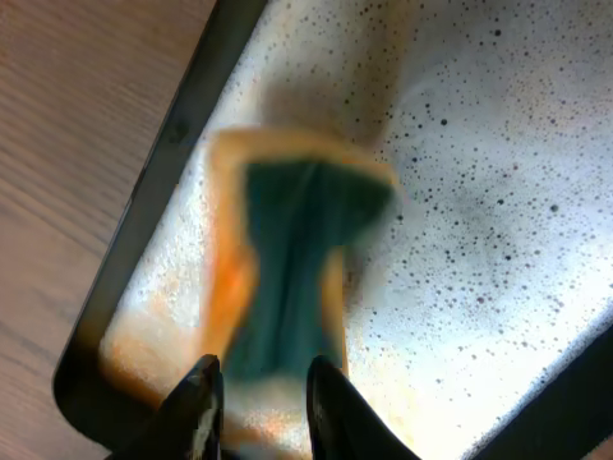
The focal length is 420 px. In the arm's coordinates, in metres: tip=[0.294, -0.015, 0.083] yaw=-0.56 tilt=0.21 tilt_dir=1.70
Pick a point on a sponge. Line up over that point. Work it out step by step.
Sponge: at (302, 191)
Where the gripper would land: (282, 279)
Error right in the picture ≈ 0.005 m
Error up in the picture ≈ 0.029 m
Picture right, in the arm's axes = (cos(yaw), sin(yaw)) = (cos(-0.56), sin(-0.56)) = (0.847, -0.531)
Picture up, in the arm's axes = (-sin(yaw), cos(yaw)) = (0.531, 0.847)
Move = error right × picture right + error up × picture up = 0.005 × (0.847, -0.531) + 0.029 × (0.531, 0.847) = (0.020, 0.022) m
New position = tip + move = (0.294, -0.015) + (0.020, 0.022) = (0.314, 0.007) m
Distance to move = √(0.020² + 0.022²) = 0.030 m
Lined up before moving (within 0.02 m)? 0.030 ≥ 0.02, so no
